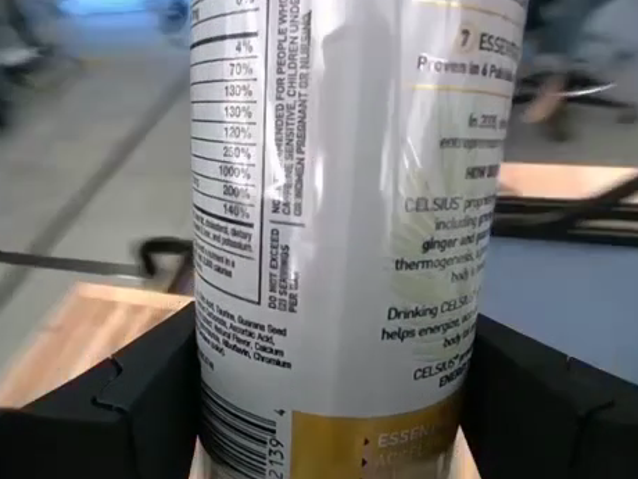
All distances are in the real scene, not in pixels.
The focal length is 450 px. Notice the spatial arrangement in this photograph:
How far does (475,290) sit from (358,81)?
41mm

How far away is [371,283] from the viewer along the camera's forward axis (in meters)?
0.067

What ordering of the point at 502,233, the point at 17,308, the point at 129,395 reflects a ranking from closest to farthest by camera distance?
1. the point at 129,395
2. the point at 502,233
3. the point at 17,308

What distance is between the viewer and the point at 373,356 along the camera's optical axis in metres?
0.070

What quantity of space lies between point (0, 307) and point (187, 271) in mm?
1332

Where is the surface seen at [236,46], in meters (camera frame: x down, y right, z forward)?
(-0.028, -0.012, 0.065)

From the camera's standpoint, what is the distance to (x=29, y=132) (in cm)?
258.4

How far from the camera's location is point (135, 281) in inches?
61.57

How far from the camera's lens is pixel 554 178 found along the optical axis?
2.206ft

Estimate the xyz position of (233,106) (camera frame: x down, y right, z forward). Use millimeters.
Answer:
(-20, -13, 66)

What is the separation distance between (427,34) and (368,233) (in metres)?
0.028

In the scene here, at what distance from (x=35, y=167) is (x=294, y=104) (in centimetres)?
267.8

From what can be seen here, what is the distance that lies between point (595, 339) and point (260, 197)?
1.898 feet

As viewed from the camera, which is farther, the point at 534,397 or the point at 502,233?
the point at 502,233

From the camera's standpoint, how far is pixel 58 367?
362mm

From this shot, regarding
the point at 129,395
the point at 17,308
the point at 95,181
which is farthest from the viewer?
the point at 95,181

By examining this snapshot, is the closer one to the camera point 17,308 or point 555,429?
point 555,429

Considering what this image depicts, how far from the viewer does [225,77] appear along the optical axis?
67 millimetres

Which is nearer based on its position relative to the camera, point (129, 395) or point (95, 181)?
point (129, 395)

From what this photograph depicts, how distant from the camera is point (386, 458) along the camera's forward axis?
7.5 centimetres

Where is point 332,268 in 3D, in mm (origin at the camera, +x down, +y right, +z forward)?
(4, 2, 66)

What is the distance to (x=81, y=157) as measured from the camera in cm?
228.9
